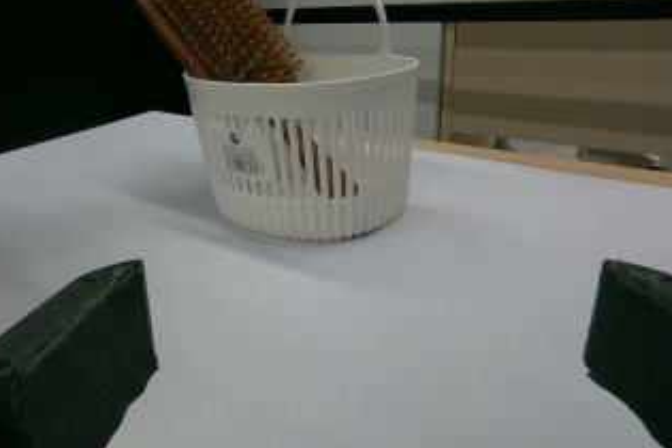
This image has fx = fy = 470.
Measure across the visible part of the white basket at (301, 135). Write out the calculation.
Actual span ≈ 14.6 cm
Edges: (211, 183), (414, 92)
Span in the image = sqrt((414 - 211)^2 + (183 - 92)^2) = 222 px
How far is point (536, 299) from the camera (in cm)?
23.9
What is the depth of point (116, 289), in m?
0.08
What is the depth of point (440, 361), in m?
0.20
